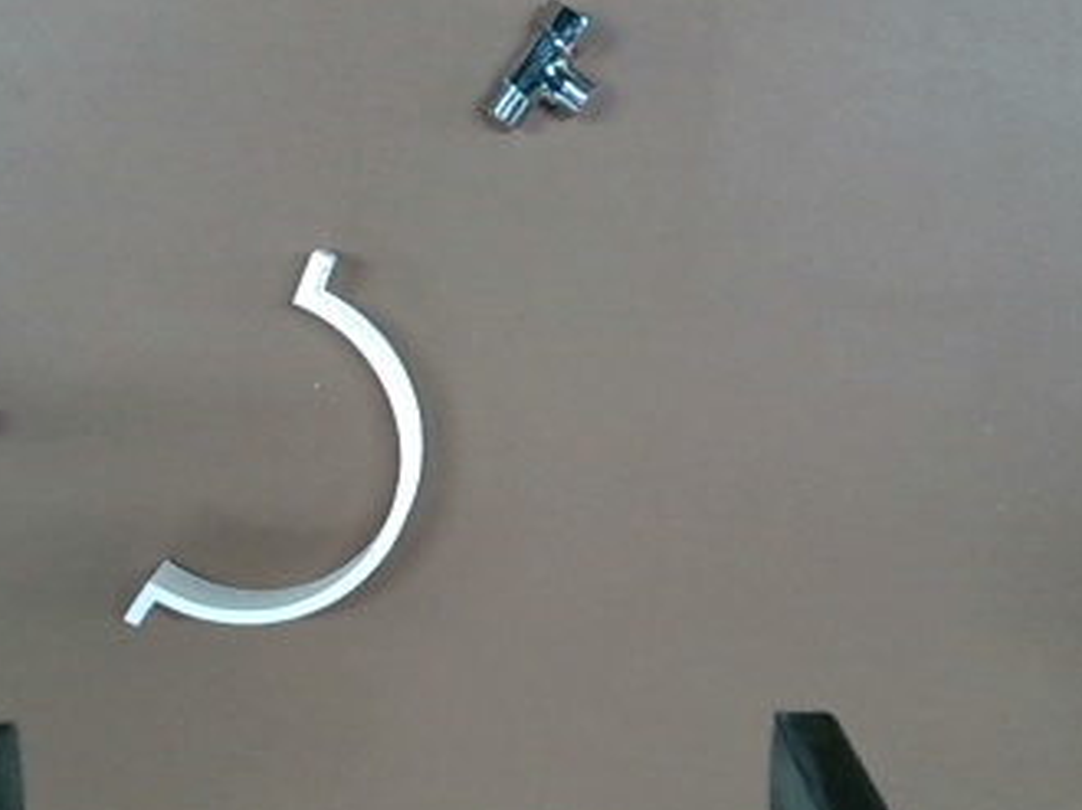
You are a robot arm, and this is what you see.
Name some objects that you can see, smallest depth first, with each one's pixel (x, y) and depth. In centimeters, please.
- silver metal tee fitting: [545, 73], 56.2 cm
- white curved plastic part: [175, 588], 58.5 cm

